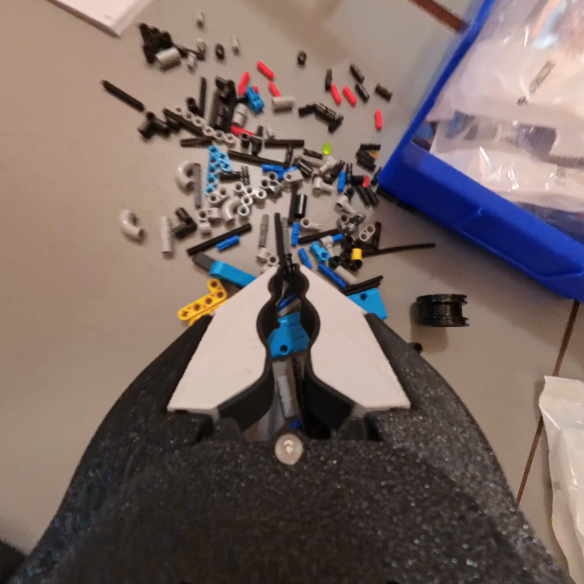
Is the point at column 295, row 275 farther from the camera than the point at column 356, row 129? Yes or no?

No

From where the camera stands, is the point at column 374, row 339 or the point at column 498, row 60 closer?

The point at column 374, row 339

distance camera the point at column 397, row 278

187 millimetres

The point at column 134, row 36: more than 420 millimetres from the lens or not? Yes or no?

No

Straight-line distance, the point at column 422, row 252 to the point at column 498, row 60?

124 millimetres

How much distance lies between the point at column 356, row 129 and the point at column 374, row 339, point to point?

195 millimetres

